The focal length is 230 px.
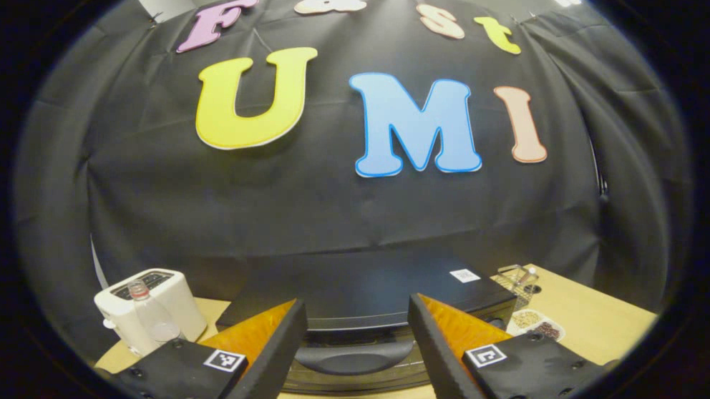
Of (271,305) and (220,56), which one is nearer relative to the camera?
(271,305)

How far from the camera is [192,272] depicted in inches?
19.63

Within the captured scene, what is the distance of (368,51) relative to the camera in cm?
54.5

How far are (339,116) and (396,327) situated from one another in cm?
51.8

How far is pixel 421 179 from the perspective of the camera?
0.549 metres

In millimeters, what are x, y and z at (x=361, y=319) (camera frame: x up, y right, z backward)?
(-138, 7, -203)

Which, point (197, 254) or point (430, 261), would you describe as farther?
point (197, 254)

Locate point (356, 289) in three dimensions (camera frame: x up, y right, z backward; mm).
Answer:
(-131, 3, -274)

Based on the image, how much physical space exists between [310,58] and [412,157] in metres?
0.424

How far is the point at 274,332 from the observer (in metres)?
0.095

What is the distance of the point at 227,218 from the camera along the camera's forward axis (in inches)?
20.02

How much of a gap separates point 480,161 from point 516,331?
49.5 centimetres

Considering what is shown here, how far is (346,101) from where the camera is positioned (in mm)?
538

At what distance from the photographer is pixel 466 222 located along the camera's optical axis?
0.559 m

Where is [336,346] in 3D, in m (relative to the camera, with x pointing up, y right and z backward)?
(-0.161, -0.017, -0.177)

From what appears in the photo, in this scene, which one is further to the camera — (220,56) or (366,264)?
(220,56)

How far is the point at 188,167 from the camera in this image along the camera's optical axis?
1.571 feet

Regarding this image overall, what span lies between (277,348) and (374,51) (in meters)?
0.749

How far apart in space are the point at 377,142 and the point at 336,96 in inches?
6.90

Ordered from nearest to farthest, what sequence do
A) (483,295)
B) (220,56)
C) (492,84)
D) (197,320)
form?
(483,295)
(197,320)
(220,56)
(492,84)

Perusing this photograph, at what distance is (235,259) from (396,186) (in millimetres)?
464

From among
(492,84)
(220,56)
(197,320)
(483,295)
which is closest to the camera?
(483,295)

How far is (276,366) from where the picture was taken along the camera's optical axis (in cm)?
7.3
